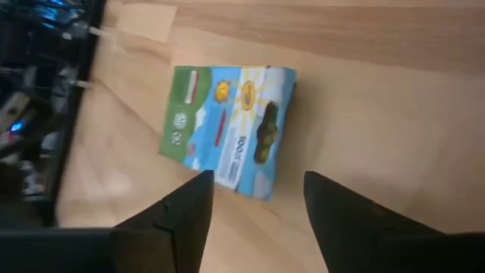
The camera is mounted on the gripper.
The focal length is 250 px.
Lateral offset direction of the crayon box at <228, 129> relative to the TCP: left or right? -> Left.
